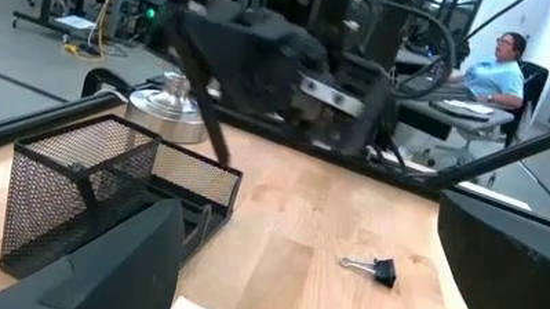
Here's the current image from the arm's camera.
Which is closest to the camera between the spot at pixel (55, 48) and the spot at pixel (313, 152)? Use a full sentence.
When the spot at pixel (55, 48) and the spot at pixel (313, 152) are compared by distance to the camera, the closer is the spot at pixel (313, 152).
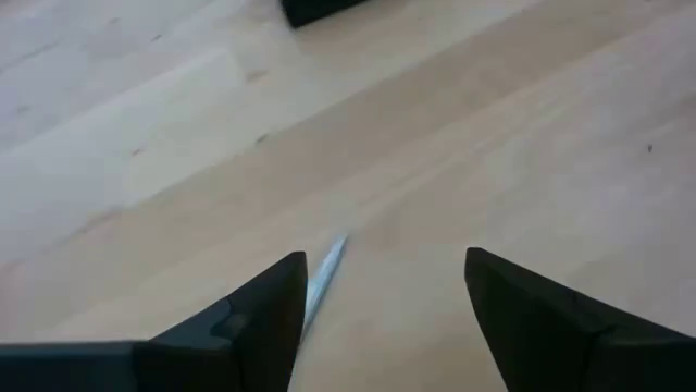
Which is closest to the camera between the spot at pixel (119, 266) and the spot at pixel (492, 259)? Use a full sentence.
When the spot at pixel (119, 266) and the spot at pixel (492, 259) are compared by distance to the camera, the closer is the spot at pixel (492, 259).
